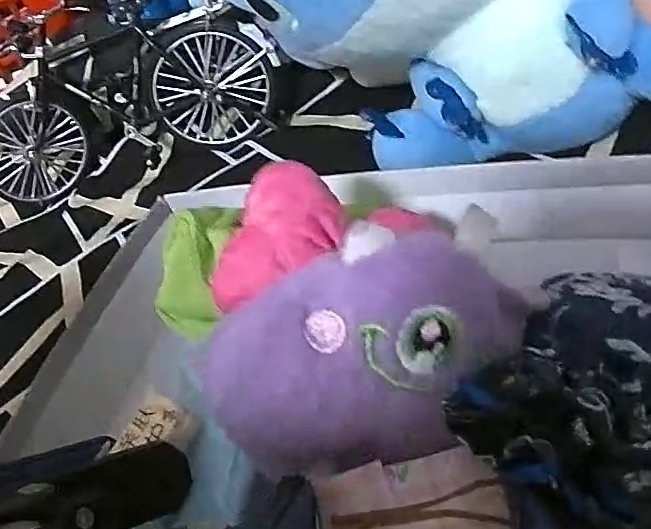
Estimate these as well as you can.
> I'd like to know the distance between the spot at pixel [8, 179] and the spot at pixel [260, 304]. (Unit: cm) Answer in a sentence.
Measured point to point, the spot at pixel [8, 179] and the spot at pixel [260, 304] are 30 cm apart.
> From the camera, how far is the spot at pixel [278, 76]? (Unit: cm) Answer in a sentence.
The spot at pixel [278, 76] sits 37 cm from the camera.
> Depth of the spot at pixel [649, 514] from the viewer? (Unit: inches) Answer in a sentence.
The spot at pixel [649, 514] lies at roughly 4 in from the camera.
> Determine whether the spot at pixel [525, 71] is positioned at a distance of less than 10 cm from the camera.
No
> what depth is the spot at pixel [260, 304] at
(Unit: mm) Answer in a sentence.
From the viewpoint of this photo, the spot at pixel [260, 304] is 161 mm away.
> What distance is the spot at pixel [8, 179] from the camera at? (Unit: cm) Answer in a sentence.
In camera coordinates, the spot at pixel [8, 179] has a depth of 40 cm.
